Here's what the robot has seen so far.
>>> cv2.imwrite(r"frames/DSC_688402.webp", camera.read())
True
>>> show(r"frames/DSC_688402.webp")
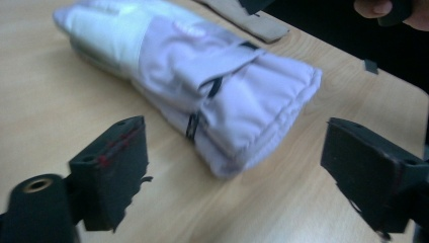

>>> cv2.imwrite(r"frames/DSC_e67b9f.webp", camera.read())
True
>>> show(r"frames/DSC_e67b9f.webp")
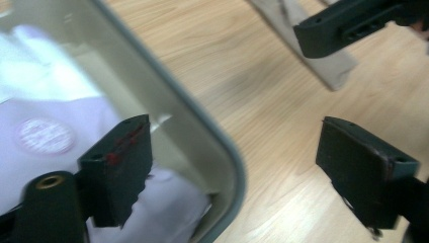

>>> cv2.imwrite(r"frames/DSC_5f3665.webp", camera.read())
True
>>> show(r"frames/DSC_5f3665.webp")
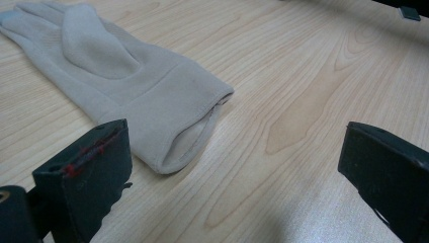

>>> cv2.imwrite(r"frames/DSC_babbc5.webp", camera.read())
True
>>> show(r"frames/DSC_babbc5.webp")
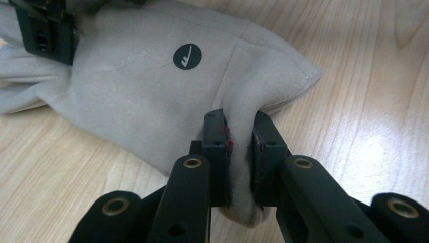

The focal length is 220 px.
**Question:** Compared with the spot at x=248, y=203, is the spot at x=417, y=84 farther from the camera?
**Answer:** yes

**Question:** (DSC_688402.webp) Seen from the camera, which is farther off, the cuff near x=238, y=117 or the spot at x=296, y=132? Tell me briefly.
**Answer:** The spot at x=296, y=132 is farther.

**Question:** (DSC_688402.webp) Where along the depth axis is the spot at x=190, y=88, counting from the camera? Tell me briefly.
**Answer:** I'd say 16.0 cm.

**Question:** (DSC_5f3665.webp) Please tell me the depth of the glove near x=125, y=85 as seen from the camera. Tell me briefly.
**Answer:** It's 16.5 cm away.

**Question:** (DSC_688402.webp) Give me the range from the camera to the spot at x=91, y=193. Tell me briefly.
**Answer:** 6.3 cm from the camera.

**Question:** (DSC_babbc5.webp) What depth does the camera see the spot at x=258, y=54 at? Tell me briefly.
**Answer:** 12.0 cm or so.

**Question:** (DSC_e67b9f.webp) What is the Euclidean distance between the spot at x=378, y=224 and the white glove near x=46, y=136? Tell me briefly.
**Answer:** ~17.4 cm

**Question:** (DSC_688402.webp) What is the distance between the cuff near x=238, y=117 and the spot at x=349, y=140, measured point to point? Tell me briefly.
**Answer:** About 7.6 cm apart.

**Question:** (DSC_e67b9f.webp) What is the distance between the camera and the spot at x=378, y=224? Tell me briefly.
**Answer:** Around 7.0 cm.

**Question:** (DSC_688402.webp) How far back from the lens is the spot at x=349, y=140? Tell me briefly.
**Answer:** Somewhere near 8.2 cm.

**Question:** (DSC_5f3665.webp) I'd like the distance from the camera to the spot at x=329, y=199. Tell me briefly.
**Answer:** Depth: 12.4 cm.

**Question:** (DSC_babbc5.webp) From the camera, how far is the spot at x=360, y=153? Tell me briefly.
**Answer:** Roughly 11.0 cm.

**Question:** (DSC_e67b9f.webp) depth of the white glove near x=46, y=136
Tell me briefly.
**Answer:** Roughly 13.7 cm from the viewpoint.

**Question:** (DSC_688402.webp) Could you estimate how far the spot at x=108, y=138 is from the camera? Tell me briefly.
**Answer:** It's roughly 7.6 cm from the lens.

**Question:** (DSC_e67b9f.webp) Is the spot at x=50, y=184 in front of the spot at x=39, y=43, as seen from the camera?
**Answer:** yes

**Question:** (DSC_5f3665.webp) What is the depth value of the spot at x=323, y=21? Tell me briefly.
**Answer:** 28.0 cm.

